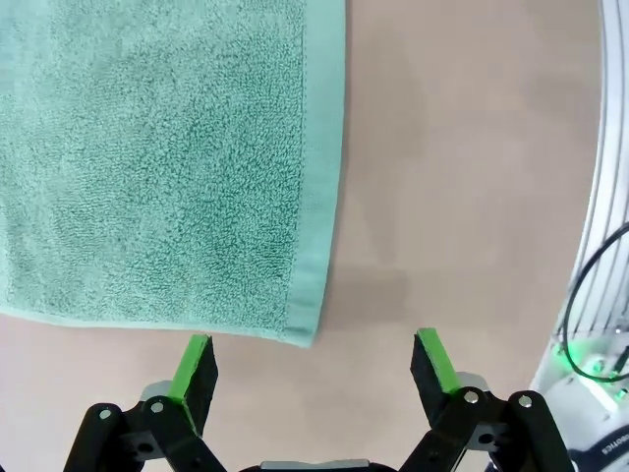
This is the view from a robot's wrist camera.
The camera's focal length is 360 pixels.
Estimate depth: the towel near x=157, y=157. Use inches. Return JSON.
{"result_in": 6.0}

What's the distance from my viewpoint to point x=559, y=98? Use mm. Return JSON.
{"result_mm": 136}

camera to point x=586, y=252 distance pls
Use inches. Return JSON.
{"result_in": 12.2}

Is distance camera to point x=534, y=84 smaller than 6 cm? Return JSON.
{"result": false}

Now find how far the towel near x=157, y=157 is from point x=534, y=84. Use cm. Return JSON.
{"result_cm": 18.2}

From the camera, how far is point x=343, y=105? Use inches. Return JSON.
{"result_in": 5.7}

